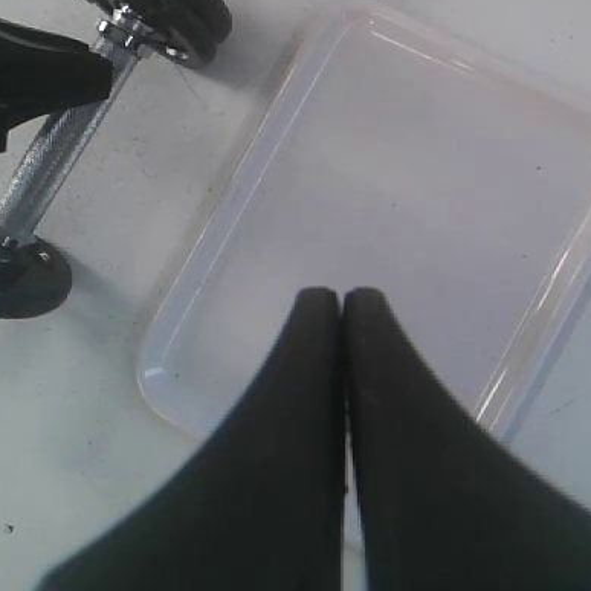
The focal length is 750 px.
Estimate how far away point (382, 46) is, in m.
0.455
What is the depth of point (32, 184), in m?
0.398
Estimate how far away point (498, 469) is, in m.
0.076
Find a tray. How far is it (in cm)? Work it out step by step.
Location: (451, 162)
Edges: (230, 180), (548, 354)
Span in the image = √((548 − 230)² + (354 − 180)²) = 362 px
Actual span ≈ 20.6 cm
Depth = focal length × actual span ÷ span in the image = 750 × 20.6 ÷ 362 = 42.7 cm
